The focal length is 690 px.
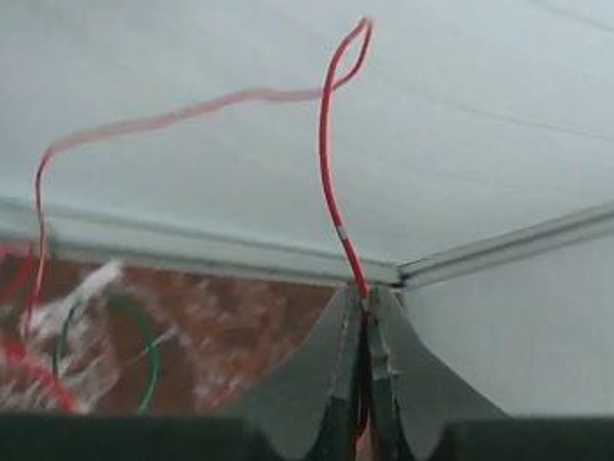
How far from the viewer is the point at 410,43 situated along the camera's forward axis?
1.110 ft

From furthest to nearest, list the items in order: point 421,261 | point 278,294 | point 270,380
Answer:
point 421,261
point 278,294
point 270,380

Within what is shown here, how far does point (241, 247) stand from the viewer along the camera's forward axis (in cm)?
64.7

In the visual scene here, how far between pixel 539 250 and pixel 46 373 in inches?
22.99

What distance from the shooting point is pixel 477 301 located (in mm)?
868

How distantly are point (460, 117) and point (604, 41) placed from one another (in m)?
0.10

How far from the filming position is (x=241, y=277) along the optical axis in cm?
63.7

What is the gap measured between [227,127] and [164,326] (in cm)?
20.5

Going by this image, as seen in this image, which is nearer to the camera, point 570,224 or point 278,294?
point 278,294

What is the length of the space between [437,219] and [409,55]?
0.36 m

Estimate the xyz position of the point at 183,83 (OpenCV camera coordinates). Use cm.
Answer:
(-6.1, -7.4, 34.9)

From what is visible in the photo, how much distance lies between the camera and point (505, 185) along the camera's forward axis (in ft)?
2.02

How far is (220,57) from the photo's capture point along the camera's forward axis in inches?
12.93

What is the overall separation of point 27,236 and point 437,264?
0.55m

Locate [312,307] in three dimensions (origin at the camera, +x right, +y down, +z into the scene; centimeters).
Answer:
(0.6, 7.8, 71.1)

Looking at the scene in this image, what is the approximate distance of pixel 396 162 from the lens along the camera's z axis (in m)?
0.51

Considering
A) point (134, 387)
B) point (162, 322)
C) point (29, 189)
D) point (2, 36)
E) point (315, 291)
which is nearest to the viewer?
point (2, 36)

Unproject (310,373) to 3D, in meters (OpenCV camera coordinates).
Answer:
(0.001, 0.020, 0.096)

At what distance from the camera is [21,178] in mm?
441

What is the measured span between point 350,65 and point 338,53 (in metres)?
0.02

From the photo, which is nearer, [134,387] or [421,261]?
[134,387]

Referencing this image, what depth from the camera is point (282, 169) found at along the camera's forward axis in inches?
19.35

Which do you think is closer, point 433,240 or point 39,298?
point 39,298
